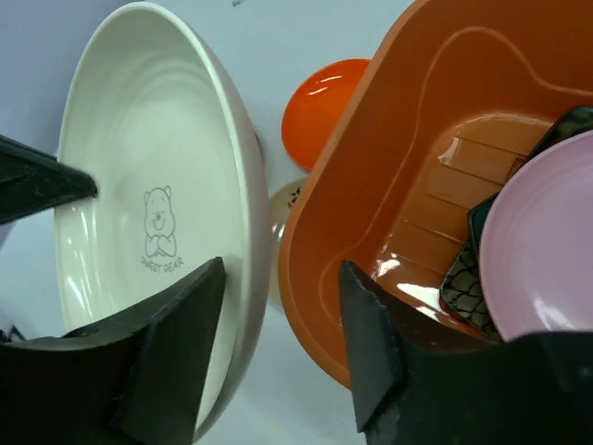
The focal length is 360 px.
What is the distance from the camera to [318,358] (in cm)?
19.7

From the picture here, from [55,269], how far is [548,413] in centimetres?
69.4

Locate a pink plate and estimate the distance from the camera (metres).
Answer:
(547, 232), 0.240 metres

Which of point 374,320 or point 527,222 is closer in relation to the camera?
point 374,320

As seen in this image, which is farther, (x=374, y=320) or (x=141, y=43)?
(x=141, y=43)

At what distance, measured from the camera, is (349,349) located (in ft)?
0.429

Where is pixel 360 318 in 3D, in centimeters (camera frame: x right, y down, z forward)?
(2.0, 2.8, 11.3)

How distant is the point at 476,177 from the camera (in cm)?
33.0

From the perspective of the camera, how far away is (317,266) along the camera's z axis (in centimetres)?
25.6

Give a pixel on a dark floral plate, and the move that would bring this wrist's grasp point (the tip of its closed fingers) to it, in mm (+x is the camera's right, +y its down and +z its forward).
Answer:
(468, 278), offset (139, 23, 130)

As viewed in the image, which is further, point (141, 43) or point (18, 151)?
point (18, 151)

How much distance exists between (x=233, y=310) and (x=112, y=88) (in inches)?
5.89

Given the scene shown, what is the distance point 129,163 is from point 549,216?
0.272 m

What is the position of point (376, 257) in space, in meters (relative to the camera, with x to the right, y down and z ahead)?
(0.075, 0.028, 0.343)

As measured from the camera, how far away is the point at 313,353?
198mm

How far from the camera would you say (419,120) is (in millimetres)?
309

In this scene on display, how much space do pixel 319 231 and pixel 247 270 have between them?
137mm

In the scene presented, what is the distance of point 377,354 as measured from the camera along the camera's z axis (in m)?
0.092

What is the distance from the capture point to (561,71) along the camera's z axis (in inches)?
10.57
